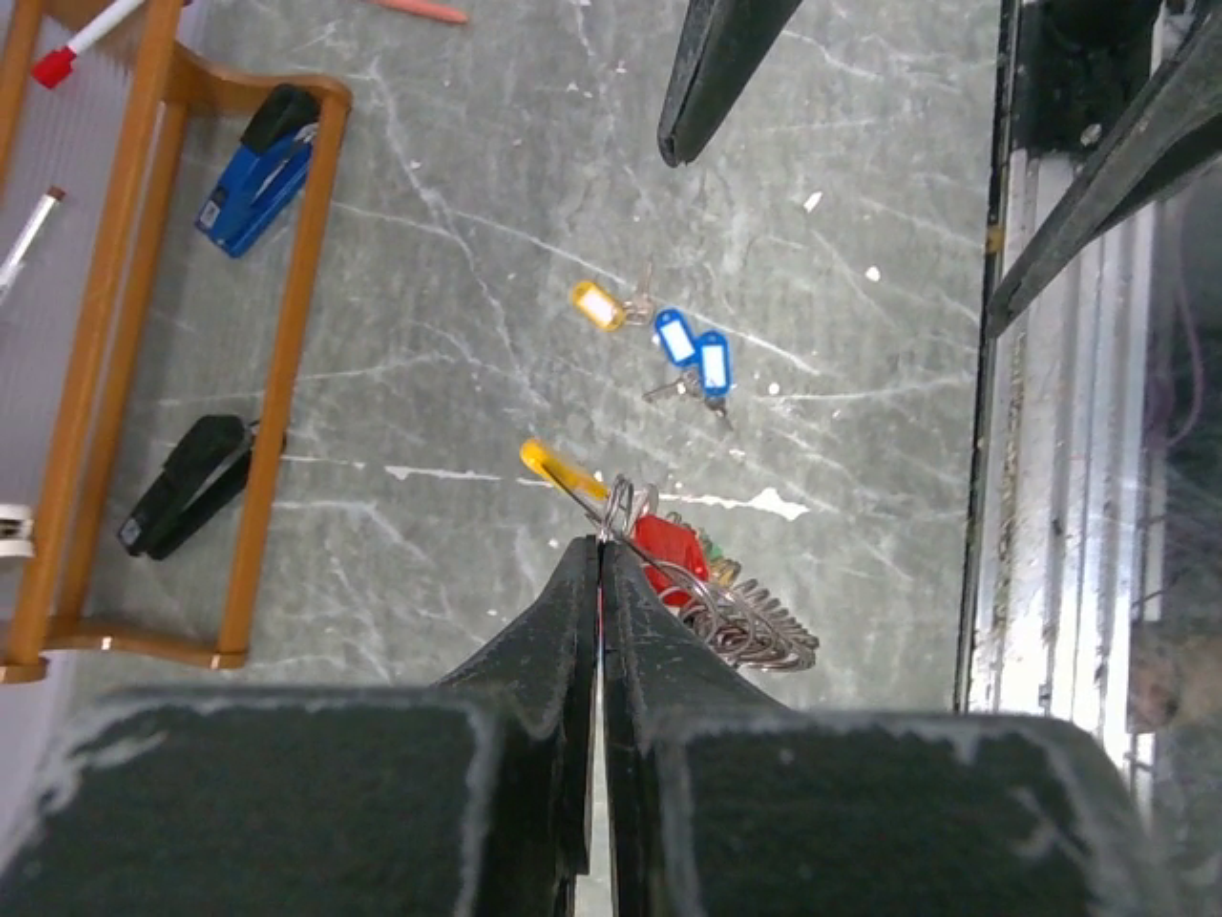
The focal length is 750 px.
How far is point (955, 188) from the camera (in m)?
0.523
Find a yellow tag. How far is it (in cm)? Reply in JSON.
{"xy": [596, 304], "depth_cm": 57.2}
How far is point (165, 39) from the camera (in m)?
0.512
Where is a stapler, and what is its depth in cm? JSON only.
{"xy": [264, 172], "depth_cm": 62.3}
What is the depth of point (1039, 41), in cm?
51.6
